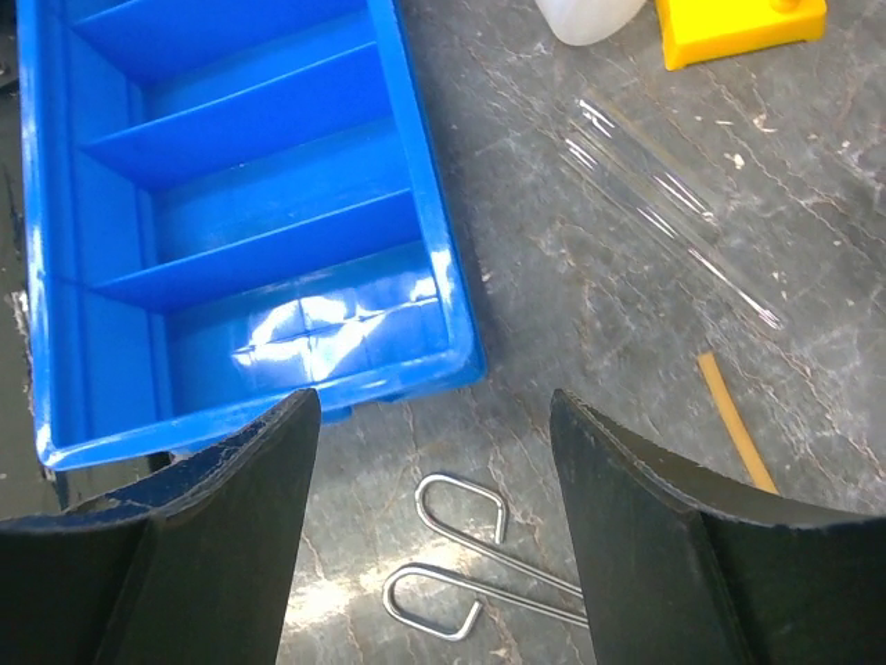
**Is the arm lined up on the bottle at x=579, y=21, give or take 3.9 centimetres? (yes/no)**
no

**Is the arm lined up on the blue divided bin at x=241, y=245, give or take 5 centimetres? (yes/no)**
no

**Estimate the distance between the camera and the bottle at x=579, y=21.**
28.4 centimetres

